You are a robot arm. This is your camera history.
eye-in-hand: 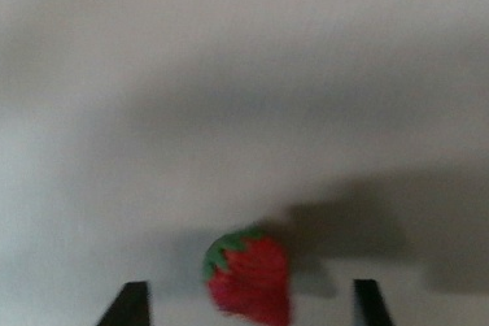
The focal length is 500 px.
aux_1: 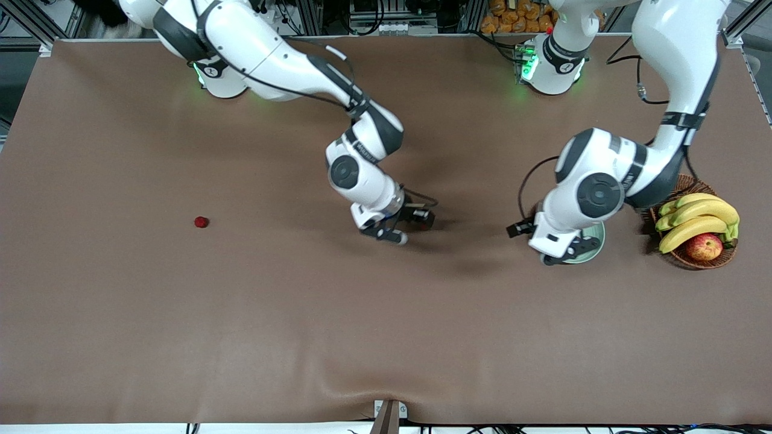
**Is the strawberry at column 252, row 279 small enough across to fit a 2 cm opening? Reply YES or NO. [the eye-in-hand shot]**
NO

